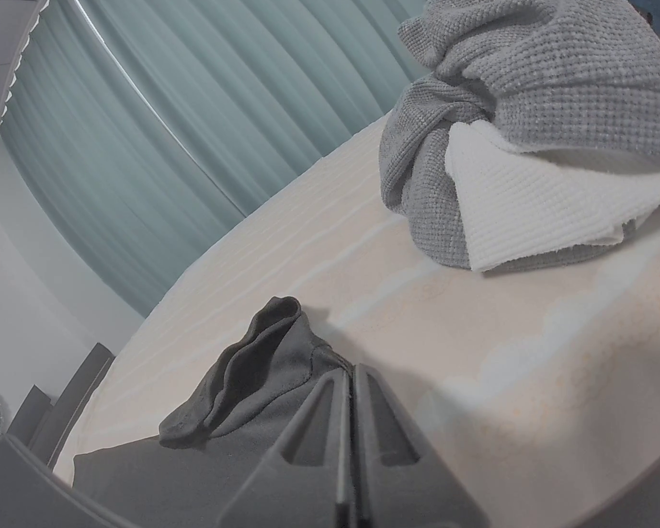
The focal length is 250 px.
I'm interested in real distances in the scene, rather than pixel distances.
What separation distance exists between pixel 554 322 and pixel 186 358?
360 mm

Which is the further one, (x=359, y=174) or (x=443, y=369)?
(x=359, y=174)

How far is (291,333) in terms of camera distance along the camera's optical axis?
14.4 centimetres

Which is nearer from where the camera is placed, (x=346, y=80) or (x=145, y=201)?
(x=346, y=80)

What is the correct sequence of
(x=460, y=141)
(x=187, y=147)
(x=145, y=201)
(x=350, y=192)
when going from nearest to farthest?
1. (x=460, y=141)
2. (x=350, y=192)
3. (x=187, y=147)
4. (x=145, y=201)

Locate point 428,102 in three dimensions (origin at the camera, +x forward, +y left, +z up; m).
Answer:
(0.150, -0.072, 0.117)

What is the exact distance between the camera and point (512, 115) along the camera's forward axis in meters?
0.069

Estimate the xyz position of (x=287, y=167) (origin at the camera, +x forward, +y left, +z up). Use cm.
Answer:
(126.7, 23.6, 51.4)

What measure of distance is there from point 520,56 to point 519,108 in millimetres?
19

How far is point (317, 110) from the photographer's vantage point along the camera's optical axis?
1.101m

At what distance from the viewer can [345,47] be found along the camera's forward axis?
0.925 meters

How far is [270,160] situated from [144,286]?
1.546 m

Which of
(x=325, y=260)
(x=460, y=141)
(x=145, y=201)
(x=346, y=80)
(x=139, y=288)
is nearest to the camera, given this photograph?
(x=460, y=141)

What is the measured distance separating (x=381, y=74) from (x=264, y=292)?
1232 mm

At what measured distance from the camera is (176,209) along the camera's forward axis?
4.718 feet

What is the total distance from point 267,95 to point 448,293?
1342 mm

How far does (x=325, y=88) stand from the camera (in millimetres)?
1042

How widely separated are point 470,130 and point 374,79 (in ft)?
4.011

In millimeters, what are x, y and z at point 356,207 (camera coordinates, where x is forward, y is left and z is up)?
(277, -30, 64)

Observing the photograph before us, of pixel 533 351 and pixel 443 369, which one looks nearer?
pixel 533 351

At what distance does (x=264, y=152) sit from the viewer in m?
1.229

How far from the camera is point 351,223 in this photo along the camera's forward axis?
25.3 centimetres

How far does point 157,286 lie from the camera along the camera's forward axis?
5.884ft
